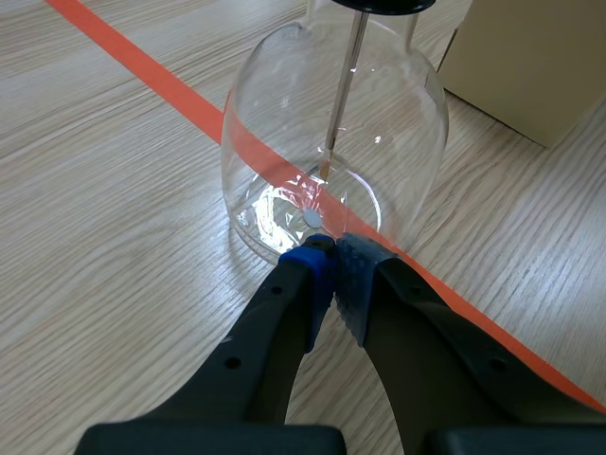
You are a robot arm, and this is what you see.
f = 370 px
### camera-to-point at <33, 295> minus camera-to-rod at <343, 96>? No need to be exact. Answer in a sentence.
Taking the rod at <343, 96> as the reference, the point at <33, 295> is farther away by 5 cm.

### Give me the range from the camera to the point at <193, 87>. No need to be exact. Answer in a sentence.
From the viewpoint of this photo, the point at <193, 87> is 25 cm away.

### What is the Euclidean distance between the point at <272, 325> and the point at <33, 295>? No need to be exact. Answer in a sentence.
From the point at <272, 325> to the point at <33, 295> it is 14 cm.

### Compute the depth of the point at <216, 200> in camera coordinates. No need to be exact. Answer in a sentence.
In camera coordinates, the point at <216, 200> has a depth of 20 cm.

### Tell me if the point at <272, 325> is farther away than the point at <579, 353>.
Nope.

